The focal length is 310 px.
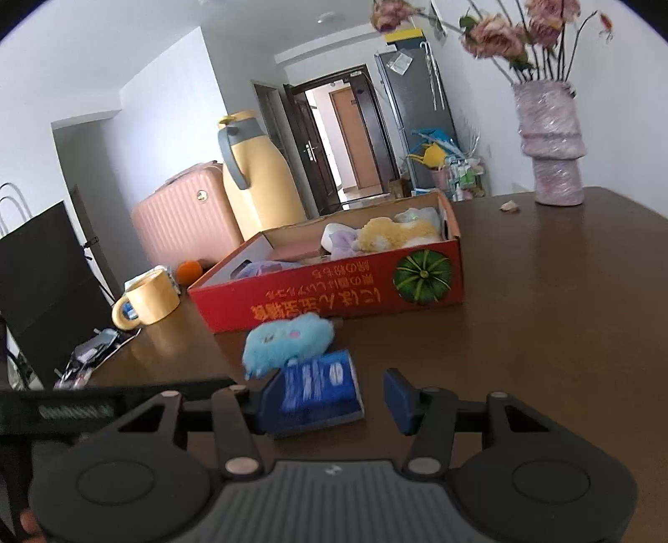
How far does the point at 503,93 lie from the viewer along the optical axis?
103.9 cm

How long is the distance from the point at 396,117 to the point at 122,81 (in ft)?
10.357

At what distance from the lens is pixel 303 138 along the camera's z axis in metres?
4.036

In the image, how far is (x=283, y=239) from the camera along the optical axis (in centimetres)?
55.7

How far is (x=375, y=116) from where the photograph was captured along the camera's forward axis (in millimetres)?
4081

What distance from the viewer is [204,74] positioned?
2.239 m

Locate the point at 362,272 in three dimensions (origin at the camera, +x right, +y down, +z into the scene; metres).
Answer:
(0.027, -0.026, 0.302)

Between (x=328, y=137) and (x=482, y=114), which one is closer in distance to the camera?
(x=482, y=114)

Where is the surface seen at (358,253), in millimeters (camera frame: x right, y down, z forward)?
(32, -63, 419)

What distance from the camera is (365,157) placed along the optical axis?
4687mm

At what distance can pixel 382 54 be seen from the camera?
228.7cm

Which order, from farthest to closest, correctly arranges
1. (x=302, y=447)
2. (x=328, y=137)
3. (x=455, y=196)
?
1. (x=328, y=137)
2. (x=455, y=196)
3. (x=302, y=447)

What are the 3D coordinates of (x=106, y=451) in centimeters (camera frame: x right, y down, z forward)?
(-5.6, 3.7, 5.4)

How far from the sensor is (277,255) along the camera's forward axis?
0.526m

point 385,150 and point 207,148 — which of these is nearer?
point 207,148

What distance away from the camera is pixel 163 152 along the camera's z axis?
2723mm

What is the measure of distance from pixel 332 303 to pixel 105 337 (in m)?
0.465

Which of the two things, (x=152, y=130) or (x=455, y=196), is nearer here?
(x=455, y=196)

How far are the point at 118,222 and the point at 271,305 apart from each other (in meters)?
4.178

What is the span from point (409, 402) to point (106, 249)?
487.8 cm

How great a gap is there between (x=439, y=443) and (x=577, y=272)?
1.080ft

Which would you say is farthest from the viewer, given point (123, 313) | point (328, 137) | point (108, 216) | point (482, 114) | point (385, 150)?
point (328, 137)

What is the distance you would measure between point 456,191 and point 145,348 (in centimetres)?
206.1
